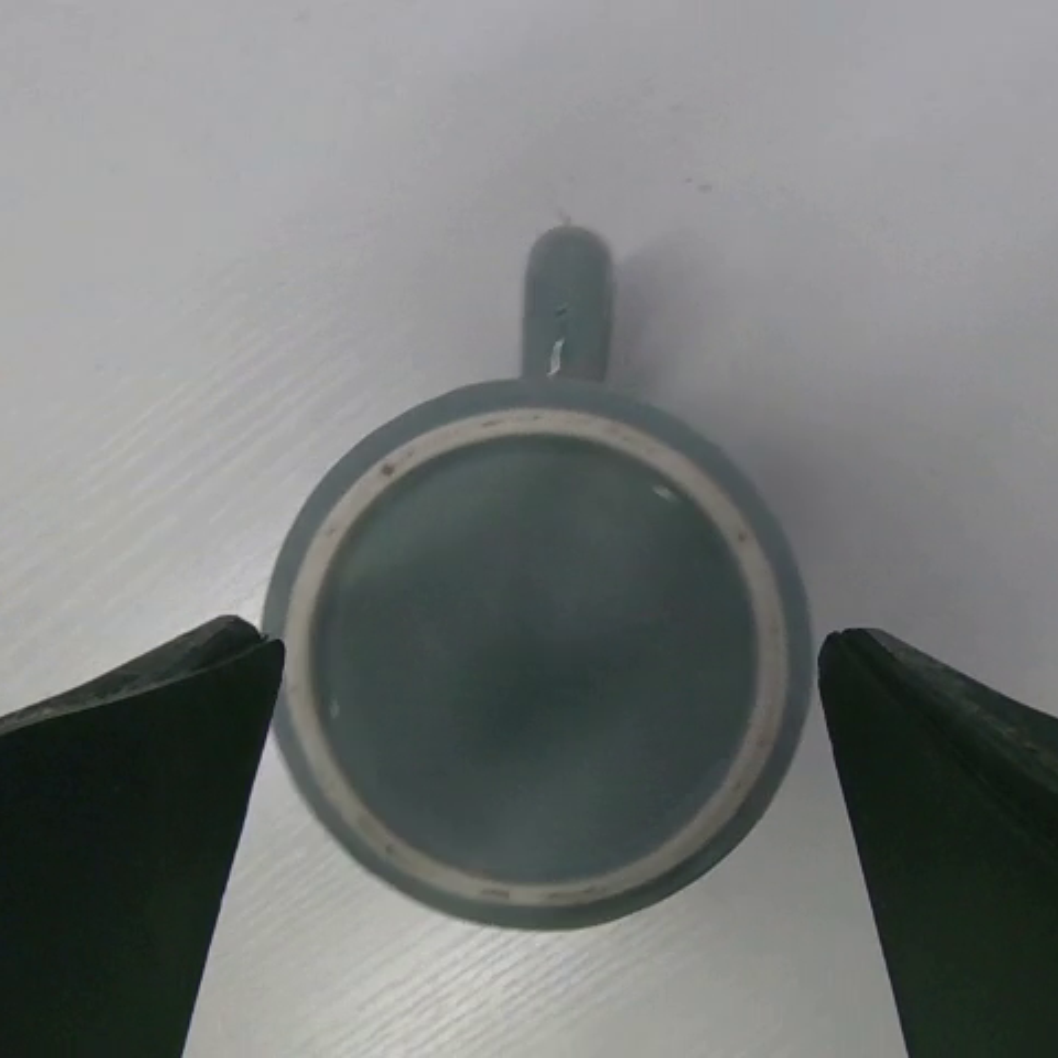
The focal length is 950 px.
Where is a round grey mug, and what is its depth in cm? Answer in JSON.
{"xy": [534, 600], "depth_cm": 17.4}
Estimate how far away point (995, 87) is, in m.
0.259
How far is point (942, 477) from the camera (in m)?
0.257
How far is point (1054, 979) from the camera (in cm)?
8.2
